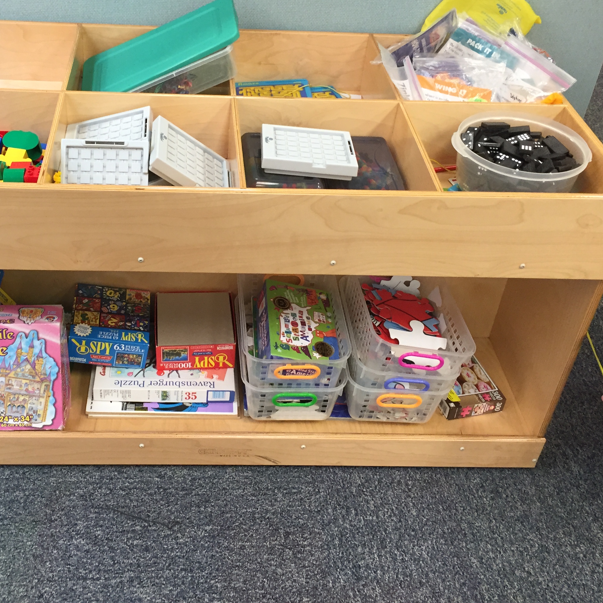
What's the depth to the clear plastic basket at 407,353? 1.72 meters
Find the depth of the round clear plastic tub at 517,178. 1.54 meters
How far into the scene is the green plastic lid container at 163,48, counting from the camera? 1.75 meters
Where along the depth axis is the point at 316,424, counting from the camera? 1.78 meters
